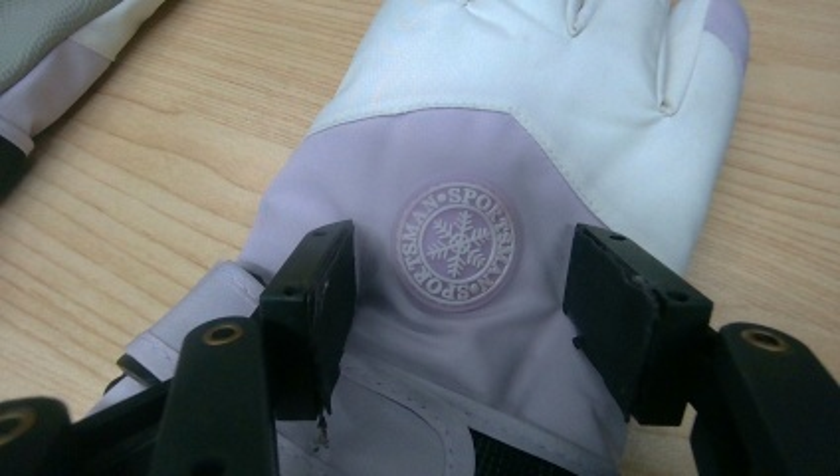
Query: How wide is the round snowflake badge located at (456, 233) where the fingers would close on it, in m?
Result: 0.025 metres.
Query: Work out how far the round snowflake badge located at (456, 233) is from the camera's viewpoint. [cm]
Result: 9.1 centimetres.
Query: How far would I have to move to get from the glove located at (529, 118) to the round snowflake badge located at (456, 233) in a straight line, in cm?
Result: 3.0 centimetres.
